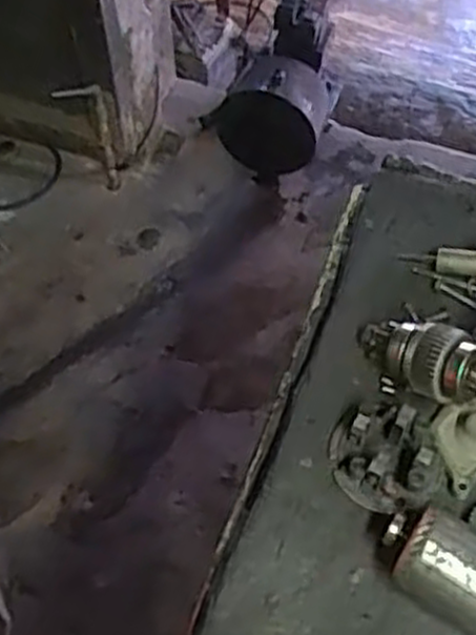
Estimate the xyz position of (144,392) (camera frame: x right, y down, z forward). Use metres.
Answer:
(-0.169, 0.135, 1.595)

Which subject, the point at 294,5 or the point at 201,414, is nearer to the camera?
the point at 201,414

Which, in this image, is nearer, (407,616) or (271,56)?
(407,616)

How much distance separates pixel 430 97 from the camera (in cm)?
234.4

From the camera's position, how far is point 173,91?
2.064 m

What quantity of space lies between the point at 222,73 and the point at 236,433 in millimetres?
1030

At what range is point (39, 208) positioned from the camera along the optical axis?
1.795m

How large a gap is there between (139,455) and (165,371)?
0.178 metres

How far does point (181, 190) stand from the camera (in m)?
1.842

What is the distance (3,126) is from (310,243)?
2.364 ft

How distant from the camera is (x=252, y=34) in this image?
2398 mm

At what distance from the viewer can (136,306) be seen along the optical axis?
1.695 metres

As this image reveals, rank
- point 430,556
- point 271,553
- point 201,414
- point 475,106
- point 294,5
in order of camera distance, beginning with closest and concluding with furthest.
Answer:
point 430,556 < point 271,553 < point 201,414 < point 294,5 < point 475,106

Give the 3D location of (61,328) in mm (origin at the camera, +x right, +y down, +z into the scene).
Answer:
(-334, 17, 1663)

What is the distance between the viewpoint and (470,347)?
58.2cm

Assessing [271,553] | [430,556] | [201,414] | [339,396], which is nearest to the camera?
[430,556]

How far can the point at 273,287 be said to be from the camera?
66.51 inches

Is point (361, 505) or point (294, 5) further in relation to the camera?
point (294, 5)

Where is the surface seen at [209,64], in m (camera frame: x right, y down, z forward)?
(-0.074, -0.650, 2.122)

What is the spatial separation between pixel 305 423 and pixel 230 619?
0.461 feet

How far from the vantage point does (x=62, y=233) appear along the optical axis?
5.823ft

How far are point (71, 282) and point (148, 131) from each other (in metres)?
0.387

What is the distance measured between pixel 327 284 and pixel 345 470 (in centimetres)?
18.0
